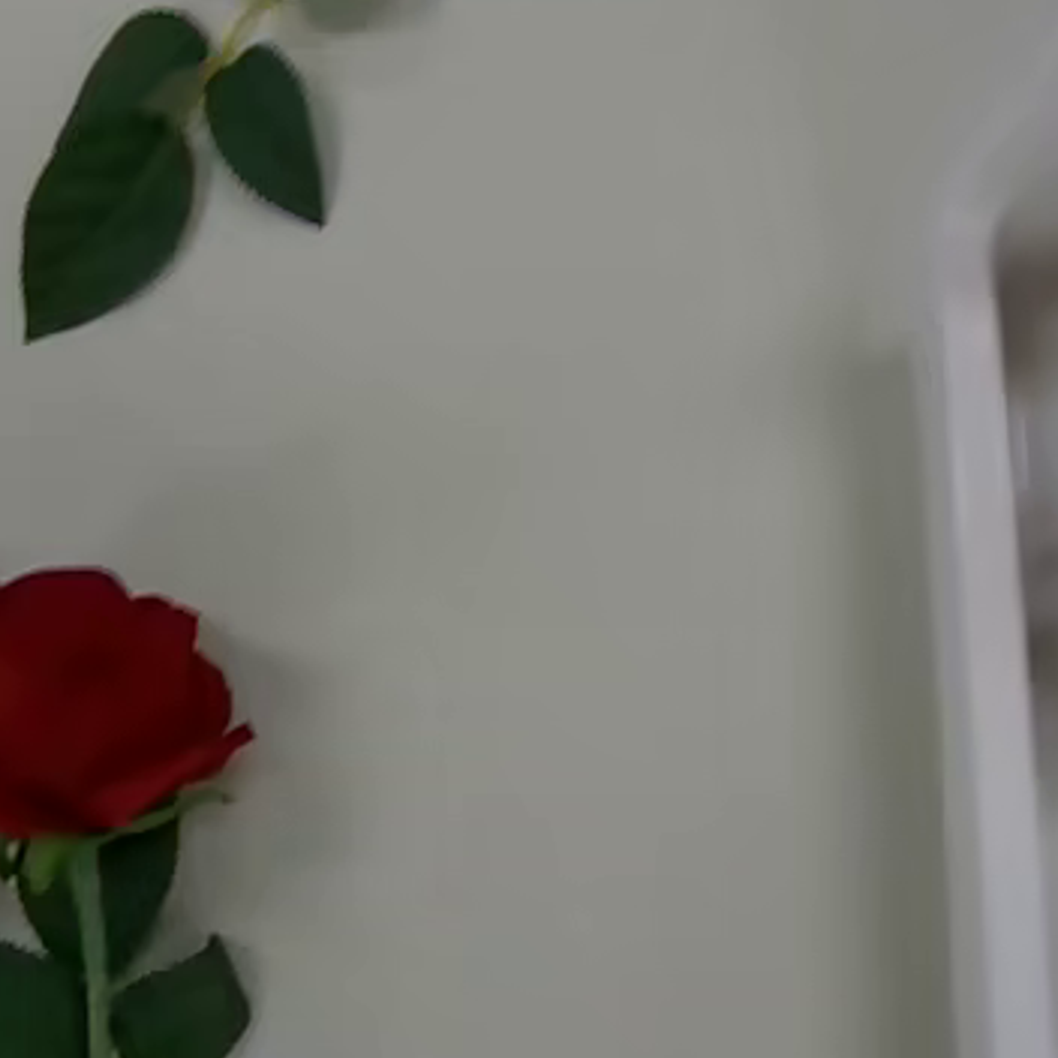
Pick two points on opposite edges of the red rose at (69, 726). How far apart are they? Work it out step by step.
Actual span ≈ 6.3 cm
Endpoints: (69, 569), (69, 834)
Apparent span = 834 - 569 = 265 px
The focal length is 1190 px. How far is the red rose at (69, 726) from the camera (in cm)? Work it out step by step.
Distance = focal length · actual span / apparent span = 1190 · 6.3 / 265 = 28.3 cm
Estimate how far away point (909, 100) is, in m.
0.31
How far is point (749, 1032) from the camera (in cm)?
29.1
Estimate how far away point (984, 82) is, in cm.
30.6
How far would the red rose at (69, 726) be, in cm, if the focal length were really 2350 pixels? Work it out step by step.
Distance = focal length · actual span / apparent span = 2350 · 6.3 / 265 = 55.9 cm
